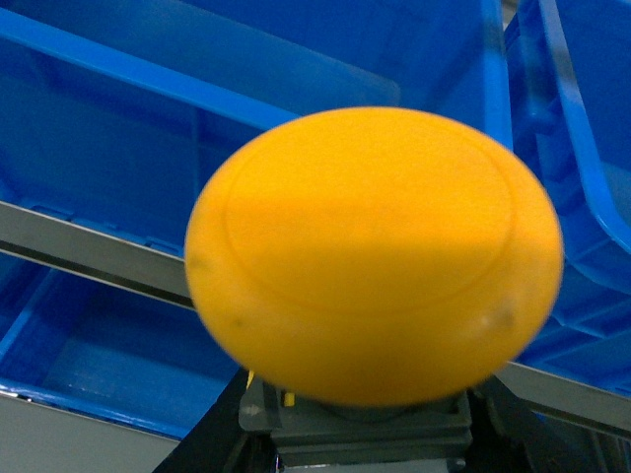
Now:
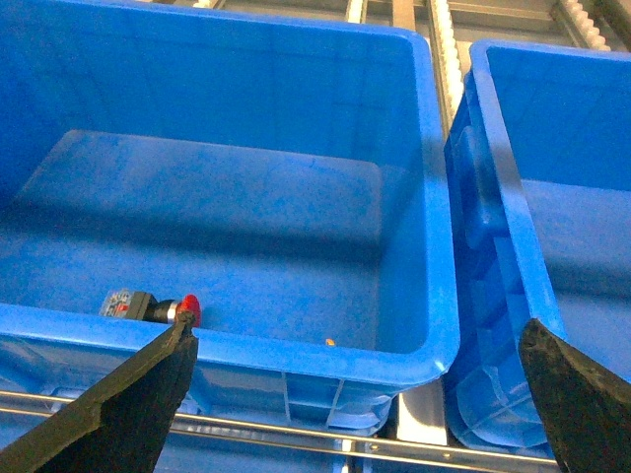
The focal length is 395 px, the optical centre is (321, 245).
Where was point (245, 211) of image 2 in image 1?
[259, 94]
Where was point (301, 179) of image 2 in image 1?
[321, 79]
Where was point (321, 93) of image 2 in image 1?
out of view
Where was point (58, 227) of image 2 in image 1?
hidden
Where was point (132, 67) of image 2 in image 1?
out of view
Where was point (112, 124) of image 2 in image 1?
out of view
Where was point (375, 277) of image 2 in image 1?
hidden
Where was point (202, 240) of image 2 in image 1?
hidden
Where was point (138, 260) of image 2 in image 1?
hidden
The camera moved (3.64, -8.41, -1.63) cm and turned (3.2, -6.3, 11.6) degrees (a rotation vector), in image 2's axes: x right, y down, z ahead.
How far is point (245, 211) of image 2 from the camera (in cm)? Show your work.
Same point in image 1: (259, 94)
Lens distortion: small
Without the rotation = (259, 94) rotated by (-3.2, 6.3, -11.6) degrees = (278, 131)
Disparity in y = 131 - 211 = -80 px
Pixels from centre = 131 - 245 = -114 px
Depth = (focal length · move down - pixels from centre · move ahead) / disparity = (395 · (-8.41) - (-114) · (-1.63)) / (-80) = (-3321.95 - 185.82) / (-80) = -3507.77 / (-80) = 43.8 cm
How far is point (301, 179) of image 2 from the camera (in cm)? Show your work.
Same point in image 1: (321, 79)
Lens distortion: small
Without the rotation = (321, 79) rotated by (-3.2, 6.3, -11.6) degrees = (333, 103)
Disparity in y = 103 - 179 = -76 px
Pixels from centre = 103 - 245 = -142 px
Depth = (focal length · move down - pixels from centre · move ahead) / disparity = (395 · (-8.41) - (-142) · (-1.63)) / (-76) = (-3321.95 - 231.46) / (-76) = -3553.41 / (-76) = 46.8 cm
